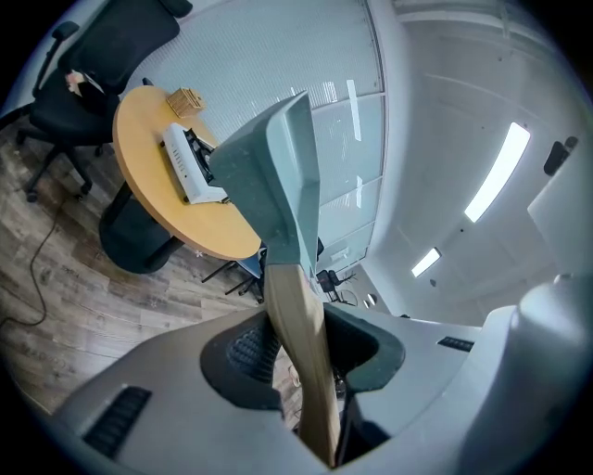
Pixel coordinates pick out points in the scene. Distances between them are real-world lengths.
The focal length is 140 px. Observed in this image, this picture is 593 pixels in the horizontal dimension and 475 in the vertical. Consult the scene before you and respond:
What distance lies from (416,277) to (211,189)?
378.8cm

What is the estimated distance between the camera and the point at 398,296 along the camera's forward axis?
3264 mm

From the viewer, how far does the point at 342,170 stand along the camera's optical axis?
1464 mm

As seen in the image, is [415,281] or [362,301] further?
[362,301]

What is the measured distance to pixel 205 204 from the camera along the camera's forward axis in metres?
0.427

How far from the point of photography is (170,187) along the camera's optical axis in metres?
0.286

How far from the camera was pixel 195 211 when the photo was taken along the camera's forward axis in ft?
1.192

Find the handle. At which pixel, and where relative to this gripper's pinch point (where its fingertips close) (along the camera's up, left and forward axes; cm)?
(299,344), offset (-1.4, 0.7, -3.5)

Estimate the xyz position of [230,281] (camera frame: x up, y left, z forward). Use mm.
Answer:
(-516, 774, 1468)

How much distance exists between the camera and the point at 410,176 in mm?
1831

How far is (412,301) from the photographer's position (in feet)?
9.658

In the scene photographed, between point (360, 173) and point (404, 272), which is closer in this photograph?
point (360, 173)

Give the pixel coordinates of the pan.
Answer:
[274, 176]

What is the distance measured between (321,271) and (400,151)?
8.444 feet

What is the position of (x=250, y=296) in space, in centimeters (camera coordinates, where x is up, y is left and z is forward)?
(-77.6, 61.1, 167.6)

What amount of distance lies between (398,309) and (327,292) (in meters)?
2.384

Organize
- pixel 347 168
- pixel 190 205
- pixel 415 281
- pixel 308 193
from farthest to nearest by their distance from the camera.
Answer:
pixel 415 281, pixel 347 168, pixel 190 205, pixel 308 193

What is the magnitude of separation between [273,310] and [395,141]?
2.119 metres

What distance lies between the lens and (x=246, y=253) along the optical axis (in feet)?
1.829
